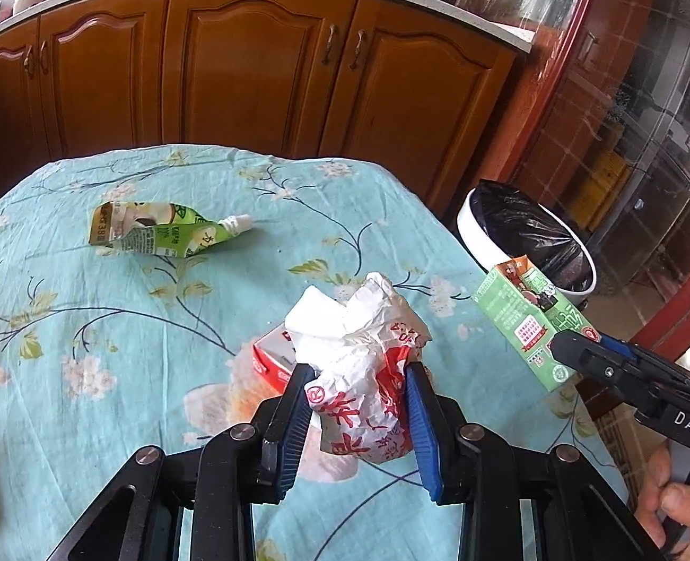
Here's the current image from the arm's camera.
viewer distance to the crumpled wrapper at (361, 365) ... 10.2cm
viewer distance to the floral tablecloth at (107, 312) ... 19.7cm
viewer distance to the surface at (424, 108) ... 79.1cm
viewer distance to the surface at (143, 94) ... 65.2cm
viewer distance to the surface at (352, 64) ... 68.8cm
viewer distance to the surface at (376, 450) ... 10.3cm
